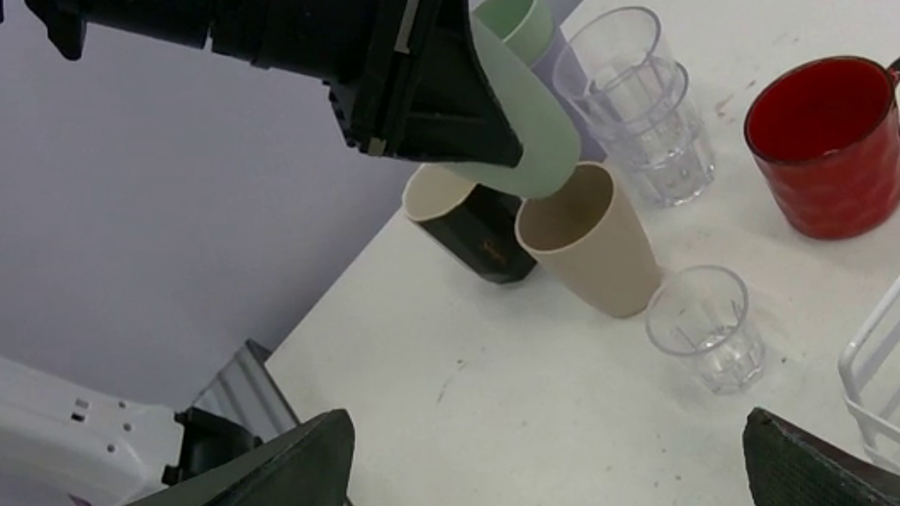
**If one person said the tan-brown cup is left of the red mug and another said the red mug is left of the tan-brown cup, which claim would be right, the second claim or the first claim?**
the first claim

**Of the tan-brown cup and the red mug, how many sit further right in the photo than the red mug: none or one?**
none

**Suppose the photo is turned upside down. Does the red mug end up nearer the top than the tan-brown cup?**
no

